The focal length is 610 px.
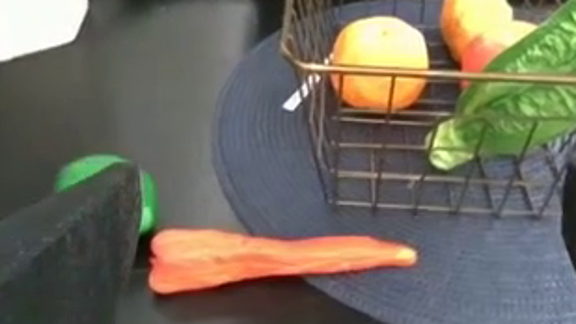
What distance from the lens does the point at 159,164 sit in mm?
413

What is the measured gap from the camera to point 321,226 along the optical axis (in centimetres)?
37.2

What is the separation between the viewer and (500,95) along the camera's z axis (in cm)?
33.9

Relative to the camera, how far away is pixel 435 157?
40.1 cm

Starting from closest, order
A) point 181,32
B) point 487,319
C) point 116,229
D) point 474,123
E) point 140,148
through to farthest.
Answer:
point 116,229
point 487,319
point 474,123
point 140,148
point 181,32

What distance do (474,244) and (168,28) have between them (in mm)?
334

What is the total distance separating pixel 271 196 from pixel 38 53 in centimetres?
26.6

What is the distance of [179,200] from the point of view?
15.34 inches

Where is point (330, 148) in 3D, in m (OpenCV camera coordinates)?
(0.030, -0.011, 0.423)

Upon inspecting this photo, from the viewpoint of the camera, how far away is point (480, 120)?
1.183 feet

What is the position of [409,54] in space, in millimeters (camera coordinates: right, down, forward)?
(86, -76, 420)

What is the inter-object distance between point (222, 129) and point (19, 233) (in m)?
0.364

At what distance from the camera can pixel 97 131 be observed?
0.440m

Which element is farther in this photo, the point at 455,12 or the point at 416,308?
the point at 455,12

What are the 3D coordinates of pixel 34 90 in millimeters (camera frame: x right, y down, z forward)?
(-199, -57, 478)

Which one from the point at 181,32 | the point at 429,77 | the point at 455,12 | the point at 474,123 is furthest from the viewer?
the point at 181,32

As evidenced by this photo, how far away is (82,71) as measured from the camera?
495mm

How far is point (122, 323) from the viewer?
0.325m

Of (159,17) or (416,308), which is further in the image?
(159,17)

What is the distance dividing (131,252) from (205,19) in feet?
1.583

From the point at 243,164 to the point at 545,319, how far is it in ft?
0.668

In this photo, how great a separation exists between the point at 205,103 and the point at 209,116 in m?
0.017

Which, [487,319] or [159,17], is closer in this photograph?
[487,319]
